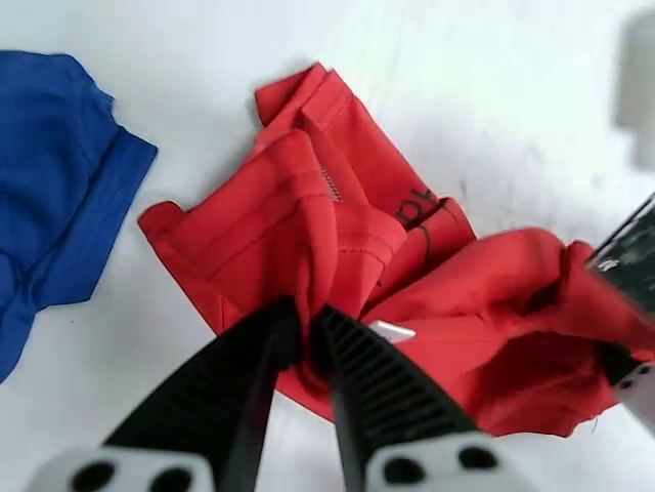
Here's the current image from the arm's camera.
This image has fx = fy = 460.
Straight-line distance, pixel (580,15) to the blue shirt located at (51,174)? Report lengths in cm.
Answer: 33.0 cm
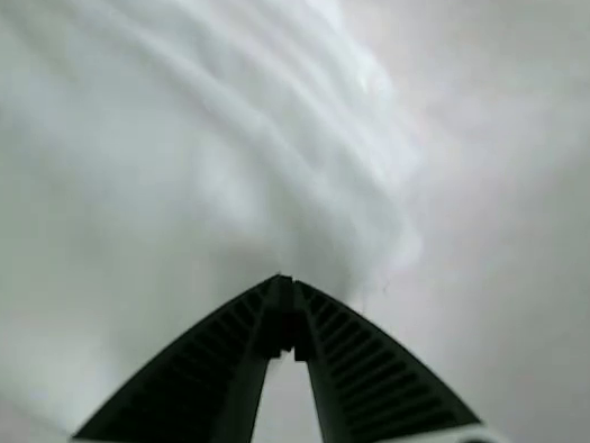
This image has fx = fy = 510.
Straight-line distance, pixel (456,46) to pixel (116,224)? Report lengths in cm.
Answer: 11.9 cm
